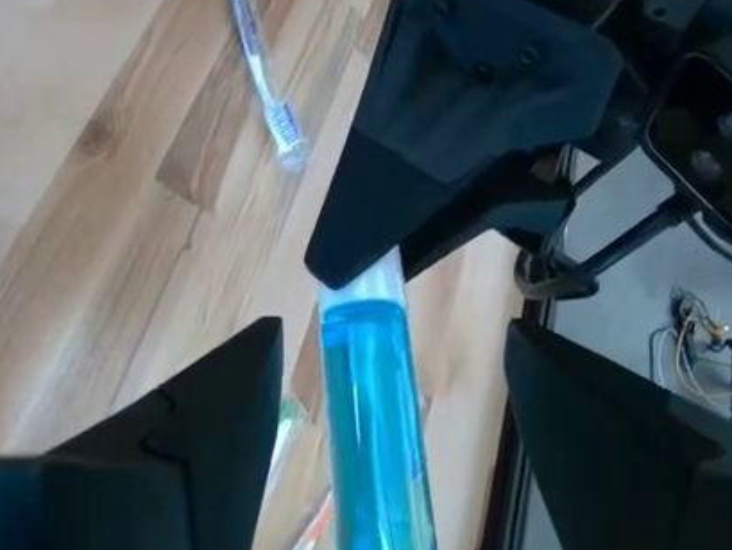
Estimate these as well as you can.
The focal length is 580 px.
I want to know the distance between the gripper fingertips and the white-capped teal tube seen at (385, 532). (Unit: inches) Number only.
1.5
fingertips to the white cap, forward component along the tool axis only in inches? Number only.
1.3
